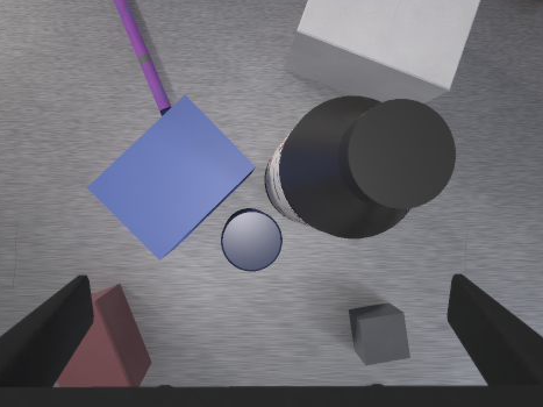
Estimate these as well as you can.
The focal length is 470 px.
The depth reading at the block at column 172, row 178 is twenty-three centimetres.
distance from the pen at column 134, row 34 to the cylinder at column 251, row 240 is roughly fifteen centimetres
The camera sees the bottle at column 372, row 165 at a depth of thirteen centimetres.
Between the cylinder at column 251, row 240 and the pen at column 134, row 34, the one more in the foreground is the cylinder.
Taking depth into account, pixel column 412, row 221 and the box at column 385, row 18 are thirteen centimetres apart.
